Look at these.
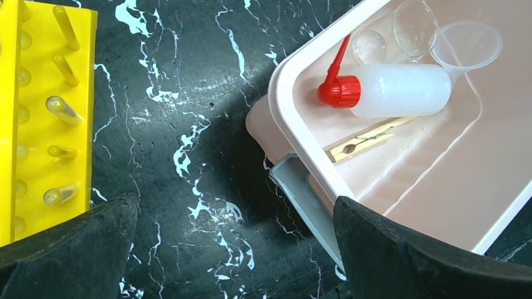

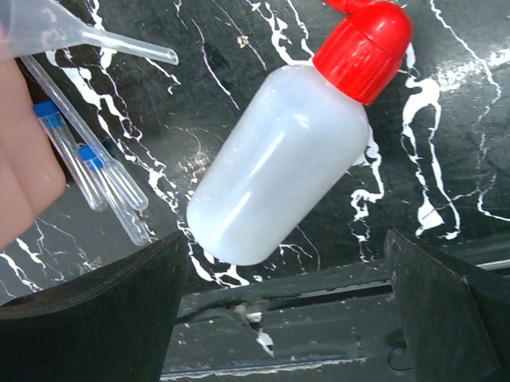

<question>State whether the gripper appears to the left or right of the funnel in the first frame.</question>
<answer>Left.</answer>
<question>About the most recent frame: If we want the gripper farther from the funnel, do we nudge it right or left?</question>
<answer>Right.</answer>
